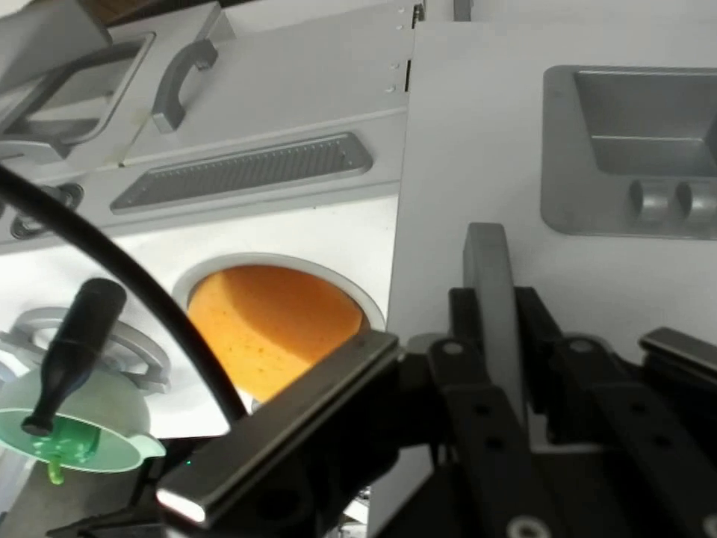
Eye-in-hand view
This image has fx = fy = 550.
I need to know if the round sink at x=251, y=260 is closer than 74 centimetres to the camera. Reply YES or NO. YES.
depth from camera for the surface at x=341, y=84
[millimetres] Maybe 429 millimetres.
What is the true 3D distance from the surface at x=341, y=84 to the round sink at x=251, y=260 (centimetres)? Estimated: 15.9 centimetres.
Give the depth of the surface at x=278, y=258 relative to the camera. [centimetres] Roughly 37.1 centimetres.
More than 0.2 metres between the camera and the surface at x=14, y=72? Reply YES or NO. YES.
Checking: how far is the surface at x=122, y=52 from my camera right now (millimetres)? I'd estimate 602 millimetres.
